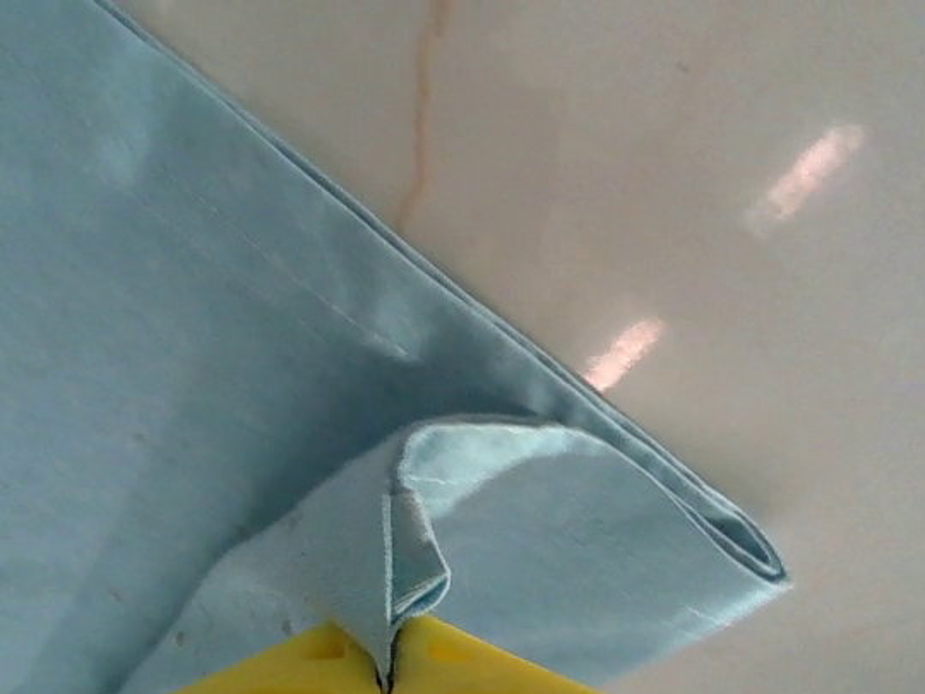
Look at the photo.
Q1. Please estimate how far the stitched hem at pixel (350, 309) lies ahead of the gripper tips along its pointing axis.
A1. 0.040 m.

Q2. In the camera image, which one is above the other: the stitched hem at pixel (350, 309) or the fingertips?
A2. The stitched hem at pixel (350, 309).

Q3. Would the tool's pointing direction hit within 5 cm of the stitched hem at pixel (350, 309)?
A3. yes

